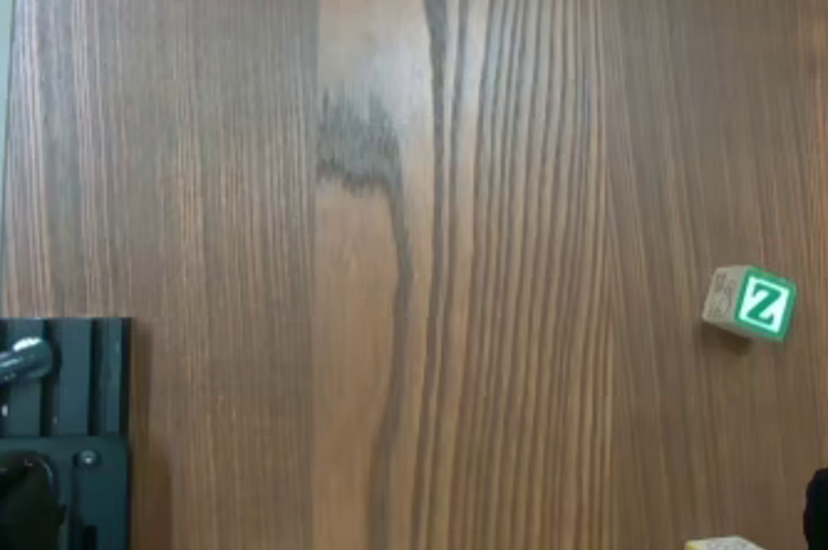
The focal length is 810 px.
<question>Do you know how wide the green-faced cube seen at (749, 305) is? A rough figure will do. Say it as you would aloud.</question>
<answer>Four centimetres.</answer>
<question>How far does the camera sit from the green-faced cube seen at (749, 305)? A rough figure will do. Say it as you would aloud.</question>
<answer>Forty centimetres.</answer>
